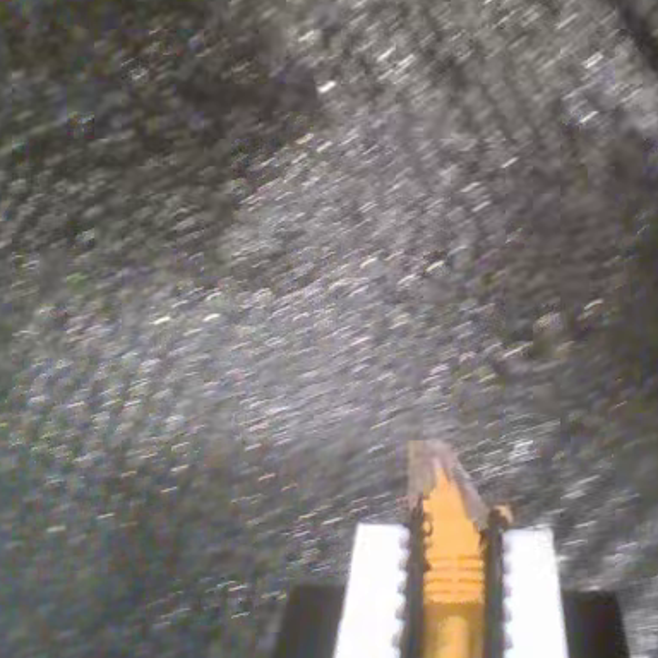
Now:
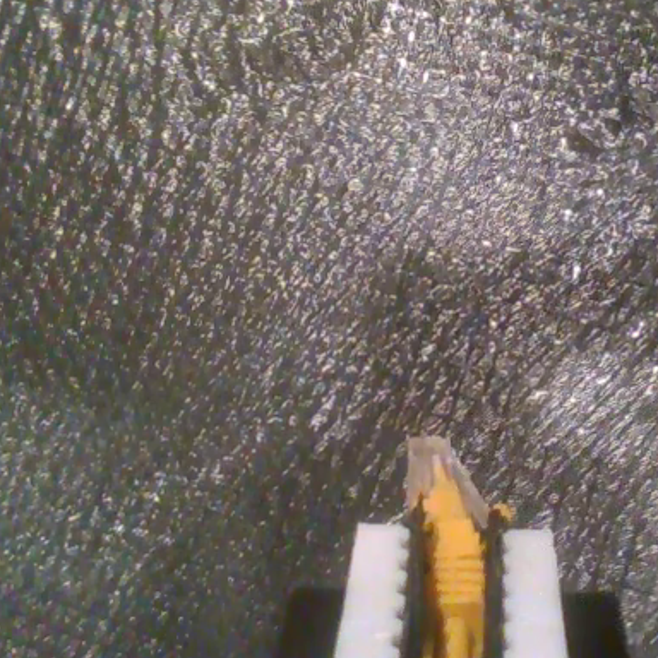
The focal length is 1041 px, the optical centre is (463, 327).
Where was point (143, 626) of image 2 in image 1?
out of view
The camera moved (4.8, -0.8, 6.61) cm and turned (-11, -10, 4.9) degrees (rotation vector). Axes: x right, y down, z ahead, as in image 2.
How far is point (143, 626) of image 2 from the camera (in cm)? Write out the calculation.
Match in image 1: out of view, so can't triangulate
Depth by eye ≈ 35.6 cm
